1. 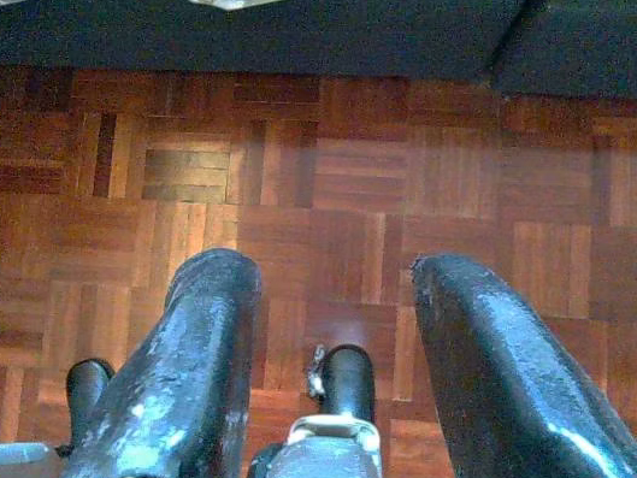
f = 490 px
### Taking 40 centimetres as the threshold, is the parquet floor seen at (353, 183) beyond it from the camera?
yes

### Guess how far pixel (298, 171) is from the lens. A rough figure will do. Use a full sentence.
From where the picture was taken, pixel (298, 171) is about 71 centimetres away.

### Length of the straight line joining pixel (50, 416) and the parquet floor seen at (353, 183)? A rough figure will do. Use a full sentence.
Measured point to point, pixel (50, 416) and the parquet floor seen at (353, 183) are 55 centimetres apart.

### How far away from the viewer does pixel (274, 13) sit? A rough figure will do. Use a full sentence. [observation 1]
Seen from the camera, pixel (274, 13) lies at a depth of 54 centimetres.

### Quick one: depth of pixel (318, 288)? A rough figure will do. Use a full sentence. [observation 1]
Pixel (318, 288) lies at roughly 69 centimetres from the camera.

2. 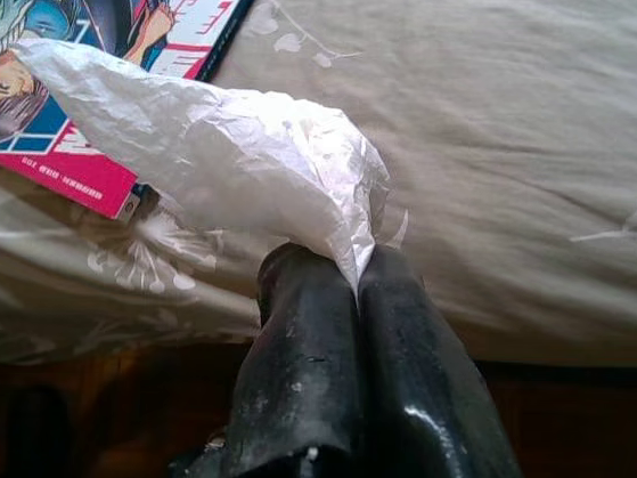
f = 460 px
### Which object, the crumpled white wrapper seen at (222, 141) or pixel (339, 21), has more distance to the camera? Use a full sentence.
Between the crumpled white wrapper seen at (222, 141) and pixel (339, 21), the object deeper in the scene is pixel (339, 21).

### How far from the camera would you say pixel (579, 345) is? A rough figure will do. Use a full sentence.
Pixel (579, 345) lies at roughly 29 centimetres from the camera.

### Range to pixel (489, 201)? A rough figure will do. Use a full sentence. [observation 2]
The camera depth at pixel (489, 201) is 28 centimetres.

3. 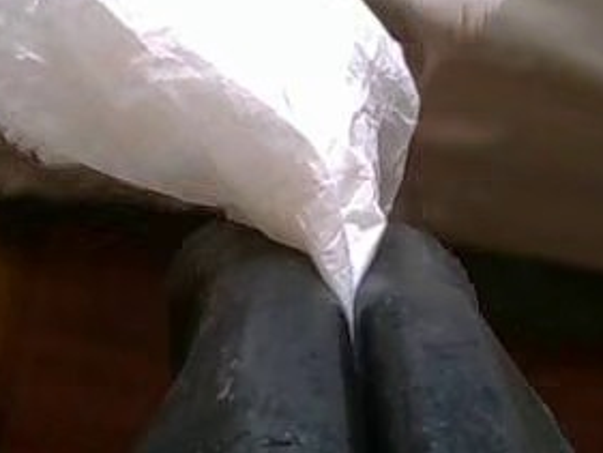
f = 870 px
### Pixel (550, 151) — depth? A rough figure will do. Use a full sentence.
Measured from the camera, pixel (550, 151) is 33 centimetres away.

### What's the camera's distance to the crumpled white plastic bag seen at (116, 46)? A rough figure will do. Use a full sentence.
From the lens, the crumpled white plastic bag seen at (116, 46) is about 8 centimetres away.

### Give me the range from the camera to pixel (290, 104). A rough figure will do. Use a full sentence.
Seen from the camera, pixel (290, 104) lies at a depth of 8 centimetres.

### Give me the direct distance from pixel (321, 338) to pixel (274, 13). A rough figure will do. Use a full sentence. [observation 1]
The direct distance between pixel (321, 338) and pixel (274, 13) works out to 42 centimetres.

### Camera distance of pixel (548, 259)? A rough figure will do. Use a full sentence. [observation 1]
The z-distance from the camera to pixel (548, 259) is 68 centimetres.

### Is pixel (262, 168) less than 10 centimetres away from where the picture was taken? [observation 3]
yes

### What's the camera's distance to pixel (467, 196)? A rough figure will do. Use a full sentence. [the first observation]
The camera depth at pixel (467, 196) is 69 centimetres.

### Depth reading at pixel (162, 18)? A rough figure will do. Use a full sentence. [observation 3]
In camera coordinates, pixel (162, 18) has a depth of 8 centimetres.

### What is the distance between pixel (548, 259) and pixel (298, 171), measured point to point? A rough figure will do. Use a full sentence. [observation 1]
Pixel (298, 171) lies at a distance from pixel (548, 259) of about 38 centimetres.

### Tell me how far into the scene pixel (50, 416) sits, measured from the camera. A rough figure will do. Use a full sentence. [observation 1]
By my estimate, pixel (50, 416) is 70 centimetres from the camera.

